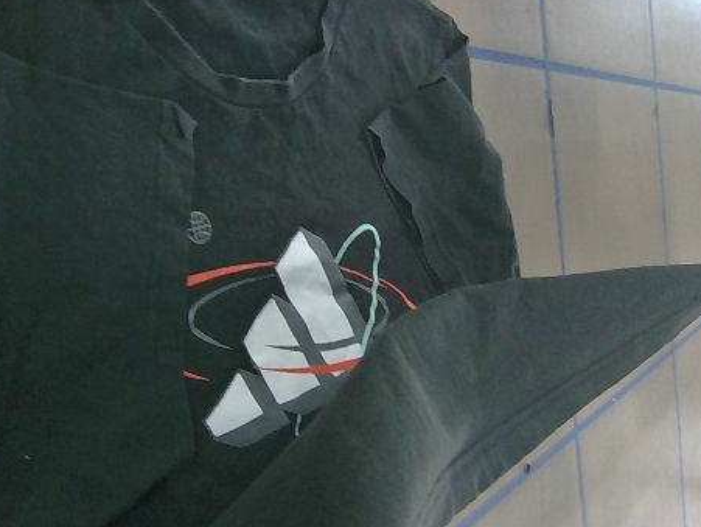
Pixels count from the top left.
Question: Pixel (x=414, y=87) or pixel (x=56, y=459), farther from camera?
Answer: pixel (x=414, y=87)

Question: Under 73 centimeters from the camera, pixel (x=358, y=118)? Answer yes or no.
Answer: Yes

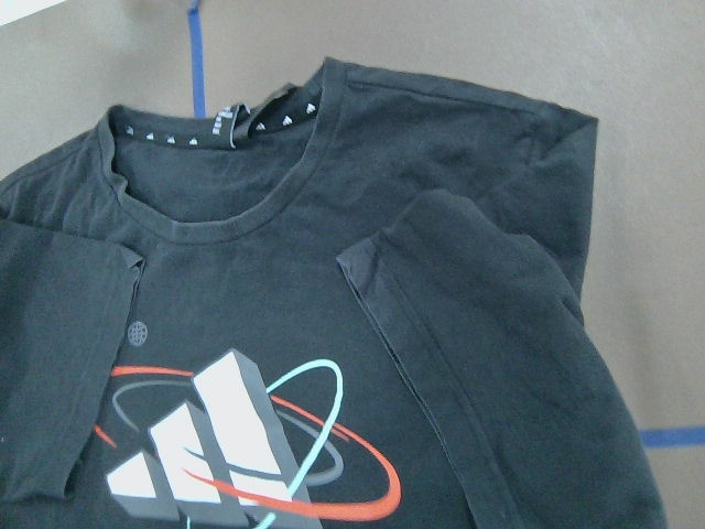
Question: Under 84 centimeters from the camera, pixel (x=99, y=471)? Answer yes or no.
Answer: Yes

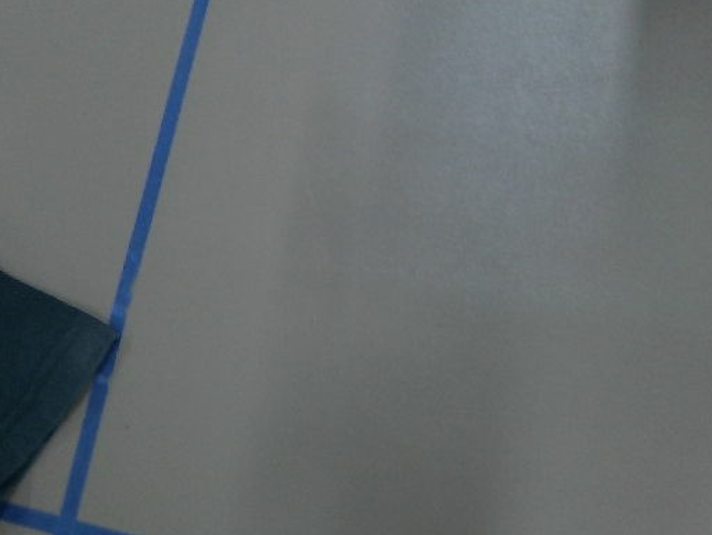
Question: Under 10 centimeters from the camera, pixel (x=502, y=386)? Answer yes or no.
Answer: No

